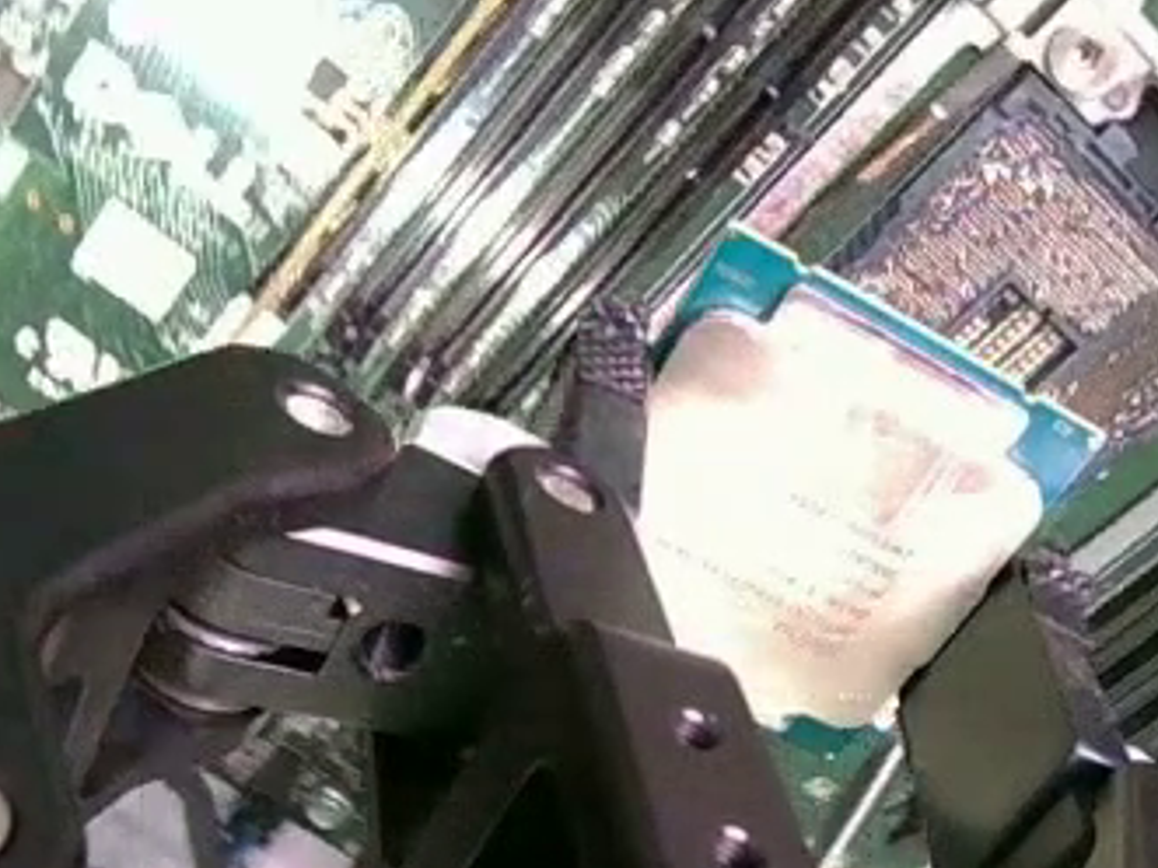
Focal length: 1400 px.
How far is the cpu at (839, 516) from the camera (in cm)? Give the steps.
Physical span ~ 4.2 cm
Opposite edges: (648, 397), (975, 601)
Span in the image = sqrt((975 - 648)**2 + (601 - 397)**2) = 385 px
Depth = focal length * physical span / span in the image = 1400 * 4.2 / 385 = 15.3 cm
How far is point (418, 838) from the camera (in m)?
0.104
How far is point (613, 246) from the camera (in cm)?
18.1
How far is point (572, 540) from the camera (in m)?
0.104
